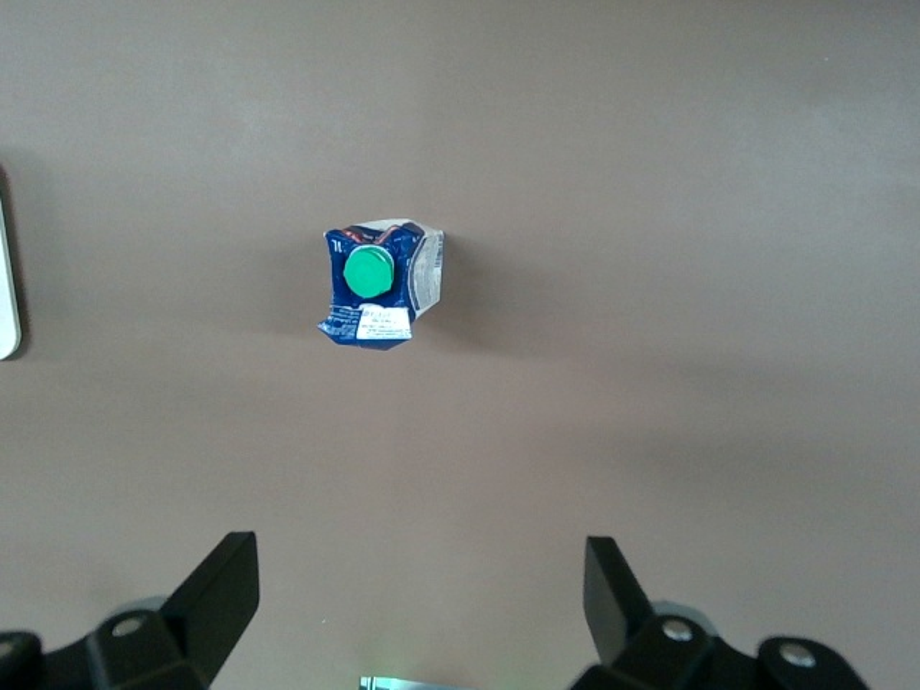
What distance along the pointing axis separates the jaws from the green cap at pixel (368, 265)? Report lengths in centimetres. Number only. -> 21
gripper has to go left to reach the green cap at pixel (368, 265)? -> yes
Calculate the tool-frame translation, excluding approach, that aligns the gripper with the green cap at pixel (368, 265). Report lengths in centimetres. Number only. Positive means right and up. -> (-5, 9)
